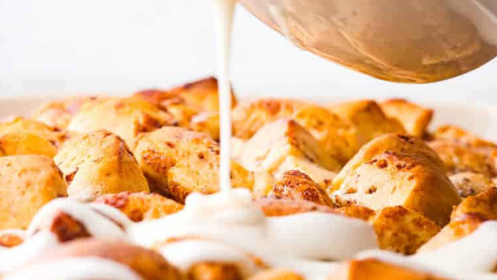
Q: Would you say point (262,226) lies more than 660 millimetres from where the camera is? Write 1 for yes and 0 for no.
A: 0
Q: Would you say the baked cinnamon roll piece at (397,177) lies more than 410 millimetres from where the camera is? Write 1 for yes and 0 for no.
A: 1
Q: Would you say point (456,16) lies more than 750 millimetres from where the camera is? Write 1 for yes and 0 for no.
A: 0
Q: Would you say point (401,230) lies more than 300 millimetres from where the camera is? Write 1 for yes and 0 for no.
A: 1
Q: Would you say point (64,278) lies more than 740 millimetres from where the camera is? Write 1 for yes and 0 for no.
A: 0
